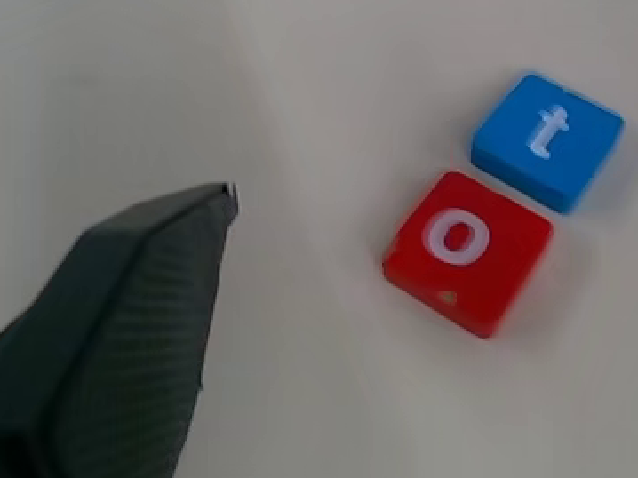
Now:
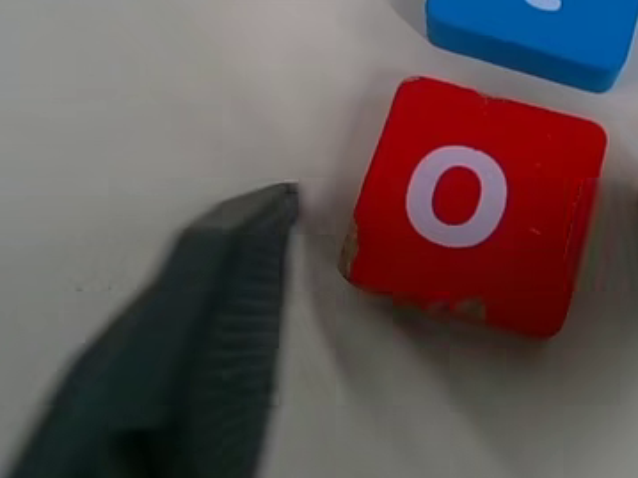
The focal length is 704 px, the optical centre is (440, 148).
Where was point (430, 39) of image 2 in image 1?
[471, 160]
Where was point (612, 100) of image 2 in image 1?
[566, 220]
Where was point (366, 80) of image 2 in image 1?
[421, 173]
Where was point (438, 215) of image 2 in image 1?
[444, 244]
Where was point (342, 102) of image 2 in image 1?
[403, 181]
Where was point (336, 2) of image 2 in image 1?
[417, 127]
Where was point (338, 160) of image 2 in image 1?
[391, 212]
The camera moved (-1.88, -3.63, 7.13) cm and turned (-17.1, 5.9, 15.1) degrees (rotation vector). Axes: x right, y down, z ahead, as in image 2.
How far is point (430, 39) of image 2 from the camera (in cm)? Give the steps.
Same point in image 1: (471, 160)
Lens distortion: small
Corrected for the turn = (471, 160) rotated by (17.1, -5.9, -15.1) degrees = (372, -52)
Parallax in y = -52 - 39 = -91 px
Pixels from centre = -52 - 148 = -200 px
Depth = (focal length * move down - pixels from centre * move ahead) / parallax = (704 * (-3.63) - (-200) * 7.13) / (-91) = (-2555.52 - (-1426)) / (-91) = -1129.52 / (-91) = 12.4 cm
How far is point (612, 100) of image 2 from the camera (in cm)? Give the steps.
Same point in image 1: (566, 220)
Lens distortion: small
Corrected for the turn = (566, 220) rotated by (17.1, -5.9, -15.1) degrees = (481, -16)
Parallax in x = 481 - 612 = -131 px
Pixels from centre = 481 - 440 = 41 px
Depth = (focal length * move right - pixels from centre * move ahead) / parallax = (704 * (-1.88) - 41 * 7.13) / (-131) = (-1323.52 - 292.33) / (-131) = -1615.85 / (-131) = 12.3 cm
